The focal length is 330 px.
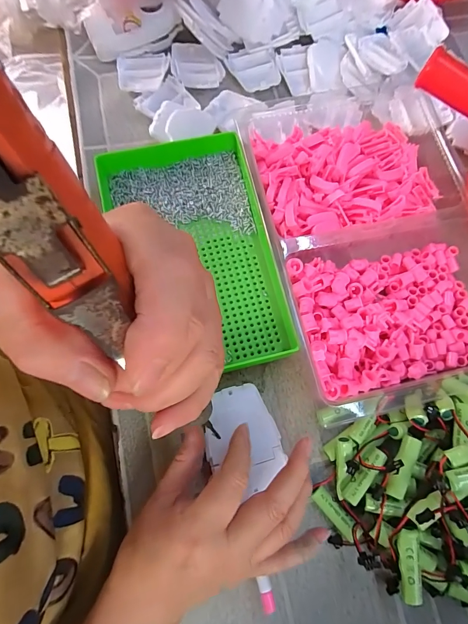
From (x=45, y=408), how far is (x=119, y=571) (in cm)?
14.1

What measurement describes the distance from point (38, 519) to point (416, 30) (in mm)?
643

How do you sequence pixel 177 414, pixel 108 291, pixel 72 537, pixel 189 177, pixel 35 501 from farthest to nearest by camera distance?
pixel 189 177
pixel 72 537
pixel 35 501
pixel 177 414
pixel 108 291

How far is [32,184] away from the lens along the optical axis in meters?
0.080

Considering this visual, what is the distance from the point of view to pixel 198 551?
0.188m

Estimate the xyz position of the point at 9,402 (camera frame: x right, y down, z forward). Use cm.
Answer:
(-14.6, 6.1, 22.6)

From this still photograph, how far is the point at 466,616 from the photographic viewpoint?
248 mm

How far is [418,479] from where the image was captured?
26.4cm

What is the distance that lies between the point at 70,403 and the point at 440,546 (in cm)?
33.9

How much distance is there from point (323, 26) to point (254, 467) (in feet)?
1.665

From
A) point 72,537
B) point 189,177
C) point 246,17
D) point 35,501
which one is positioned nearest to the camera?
point 35,501

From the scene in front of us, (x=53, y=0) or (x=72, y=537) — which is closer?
(x=72, y=537)

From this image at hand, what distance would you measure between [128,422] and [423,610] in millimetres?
299

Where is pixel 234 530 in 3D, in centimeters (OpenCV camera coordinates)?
(0.1, 13.5, 19.4)

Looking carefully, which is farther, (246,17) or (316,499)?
(246,17)

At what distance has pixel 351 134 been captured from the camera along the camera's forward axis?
0.370 meters

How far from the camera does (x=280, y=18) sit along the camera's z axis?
16.86 inches

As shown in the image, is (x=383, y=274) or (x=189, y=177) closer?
(x=383, y=274)

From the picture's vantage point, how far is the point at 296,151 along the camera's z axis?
14.39 inches

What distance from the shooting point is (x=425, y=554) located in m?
0.241

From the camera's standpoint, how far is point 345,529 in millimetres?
262

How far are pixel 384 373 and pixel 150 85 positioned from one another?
42.4 cm

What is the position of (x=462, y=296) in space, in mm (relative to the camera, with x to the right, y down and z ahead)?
(235, -15, 329)
